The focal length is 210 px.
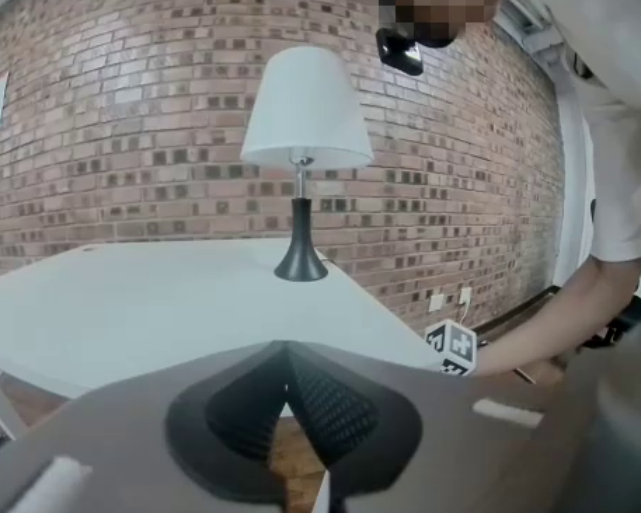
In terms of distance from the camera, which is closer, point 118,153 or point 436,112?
point 118,153

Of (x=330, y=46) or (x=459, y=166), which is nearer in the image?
(x=330, y=46)

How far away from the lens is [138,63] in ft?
1.269

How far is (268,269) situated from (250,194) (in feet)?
1.236

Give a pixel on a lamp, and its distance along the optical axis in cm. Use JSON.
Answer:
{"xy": [306, 133], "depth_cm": 22.3}

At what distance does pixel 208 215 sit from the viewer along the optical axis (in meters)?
0.627

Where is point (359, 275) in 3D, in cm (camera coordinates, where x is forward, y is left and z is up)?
(88.0, -16.2, -7.8)

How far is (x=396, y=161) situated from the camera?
0.806 m

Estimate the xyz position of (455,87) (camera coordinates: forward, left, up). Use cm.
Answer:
(82.7, -73.1, 83.2)

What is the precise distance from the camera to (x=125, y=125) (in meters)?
0.443

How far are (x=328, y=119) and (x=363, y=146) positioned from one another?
63mm

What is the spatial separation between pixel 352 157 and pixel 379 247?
59.7 cm

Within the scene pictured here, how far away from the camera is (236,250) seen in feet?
1.733

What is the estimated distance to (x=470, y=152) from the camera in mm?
943

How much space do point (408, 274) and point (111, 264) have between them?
3.540 ft

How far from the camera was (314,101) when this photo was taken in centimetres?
22.8

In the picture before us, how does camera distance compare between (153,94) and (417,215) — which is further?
(417,215)

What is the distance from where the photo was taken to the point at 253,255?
0.476 metres
